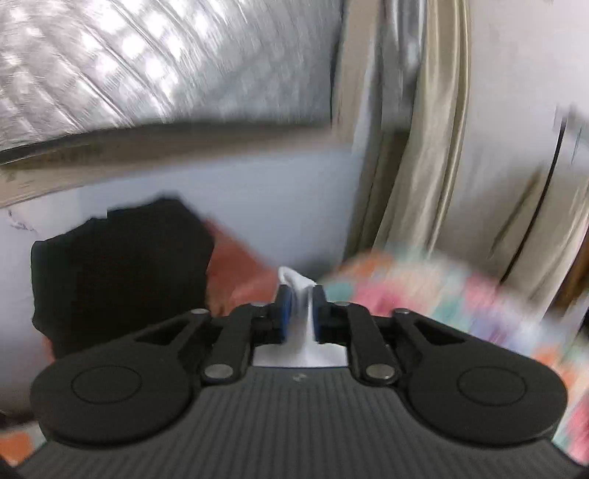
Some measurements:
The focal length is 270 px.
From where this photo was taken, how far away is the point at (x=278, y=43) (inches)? 18.6 inches
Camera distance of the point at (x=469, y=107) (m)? 0.921 metres
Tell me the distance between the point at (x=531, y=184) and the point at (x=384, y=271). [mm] 730 millimetres
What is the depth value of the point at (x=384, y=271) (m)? 0.578 metres
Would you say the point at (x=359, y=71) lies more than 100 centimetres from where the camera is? no
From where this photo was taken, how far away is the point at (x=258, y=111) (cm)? 49.5 centimetres
